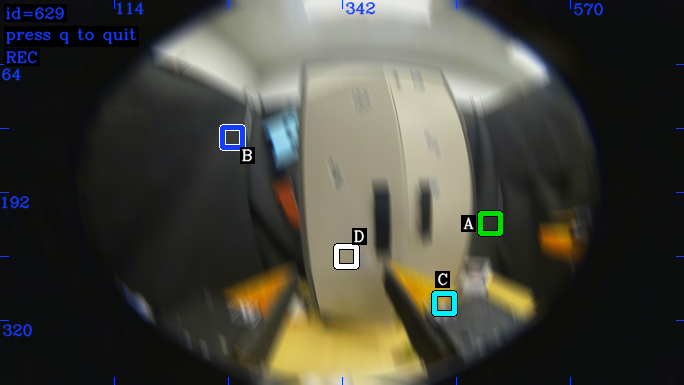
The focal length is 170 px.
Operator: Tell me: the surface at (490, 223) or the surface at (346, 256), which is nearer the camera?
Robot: the surface at (346, 256)
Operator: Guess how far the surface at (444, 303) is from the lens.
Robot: 66 millimetres
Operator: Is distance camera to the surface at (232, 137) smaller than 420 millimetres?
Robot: no
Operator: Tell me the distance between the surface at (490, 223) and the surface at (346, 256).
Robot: 1142 millimetres
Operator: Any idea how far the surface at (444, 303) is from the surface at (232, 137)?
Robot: 1129 millimetres
